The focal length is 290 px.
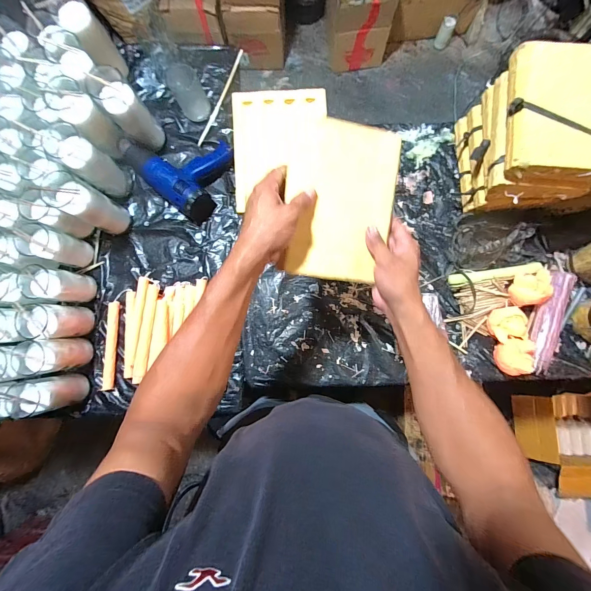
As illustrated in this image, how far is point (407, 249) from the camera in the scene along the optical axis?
406 millimetres

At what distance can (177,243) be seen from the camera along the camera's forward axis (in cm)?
68.3

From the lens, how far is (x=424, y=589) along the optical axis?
17.9 centimetres

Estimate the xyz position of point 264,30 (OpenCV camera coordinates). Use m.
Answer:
(-0.141, -1.213, 1.343)

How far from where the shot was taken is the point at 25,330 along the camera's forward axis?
0.564m

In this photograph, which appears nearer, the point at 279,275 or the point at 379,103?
the point at 279,275

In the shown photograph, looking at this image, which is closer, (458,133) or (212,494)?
(212,494)

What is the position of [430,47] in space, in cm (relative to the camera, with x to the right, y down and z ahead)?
(66.2, -121.4, 144.0)

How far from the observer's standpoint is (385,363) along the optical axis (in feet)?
2.085

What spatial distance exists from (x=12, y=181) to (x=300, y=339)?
67.9cm

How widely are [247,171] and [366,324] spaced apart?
1.294ft

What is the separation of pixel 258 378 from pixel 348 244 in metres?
0.373

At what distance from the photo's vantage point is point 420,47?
4.702ft

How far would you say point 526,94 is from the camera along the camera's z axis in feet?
1.558

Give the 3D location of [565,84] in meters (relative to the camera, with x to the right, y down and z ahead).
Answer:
(0.432, -0.338, 0.470)

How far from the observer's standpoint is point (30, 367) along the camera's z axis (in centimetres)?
57.1

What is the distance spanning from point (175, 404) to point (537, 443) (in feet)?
4.682

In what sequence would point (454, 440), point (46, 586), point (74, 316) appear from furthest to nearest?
1. point (74, 316)
2. point (454, 440)
3. point (46, 586)

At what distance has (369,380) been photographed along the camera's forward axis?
0.638 metres

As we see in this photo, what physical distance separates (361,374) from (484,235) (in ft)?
1.314

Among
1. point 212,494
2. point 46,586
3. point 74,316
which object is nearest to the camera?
point 46,586

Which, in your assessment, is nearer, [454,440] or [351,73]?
[454,440]

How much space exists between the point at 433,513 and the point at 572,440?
4.667 ft
